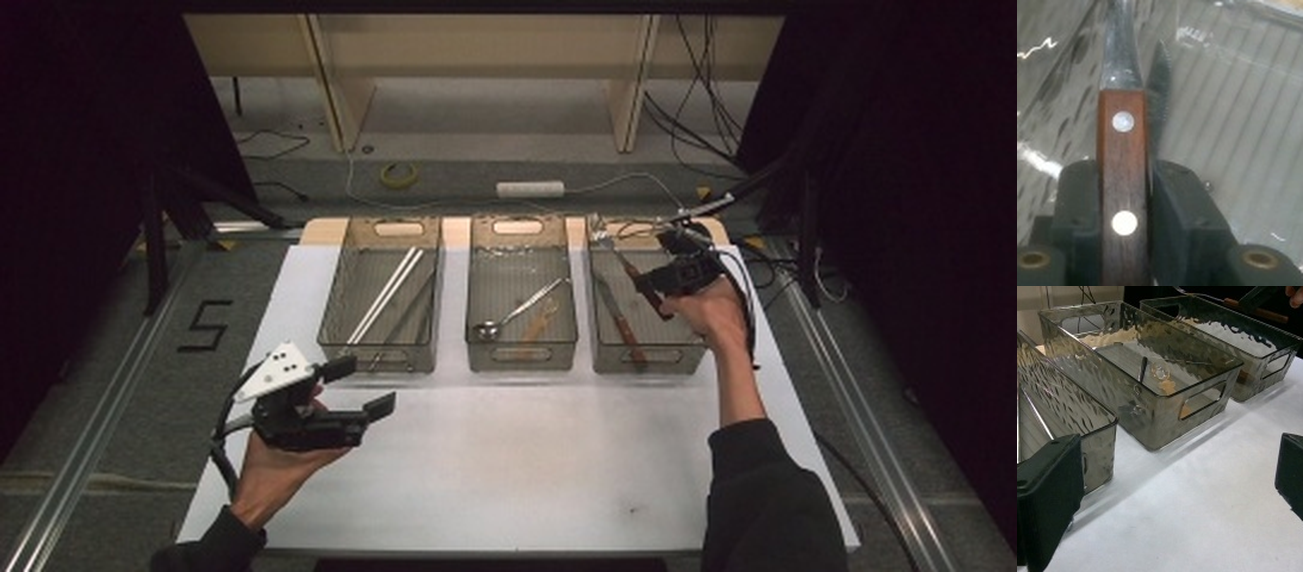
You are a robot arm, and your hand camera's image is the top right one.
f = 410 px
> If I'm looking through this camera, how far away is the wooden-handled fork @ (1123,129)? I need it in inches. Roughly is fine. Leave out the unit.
4
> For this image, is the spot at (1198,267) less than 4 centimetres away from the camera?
No
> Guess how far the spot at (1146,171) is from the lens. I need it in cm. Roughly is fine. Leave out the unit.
9
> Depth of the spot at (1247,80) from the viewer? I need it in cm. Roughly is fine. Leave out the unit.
25
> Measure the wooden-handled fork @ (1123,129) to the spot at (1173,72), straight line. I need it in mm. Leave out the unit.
168
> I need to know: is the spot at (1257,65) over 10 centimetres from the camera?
Yes
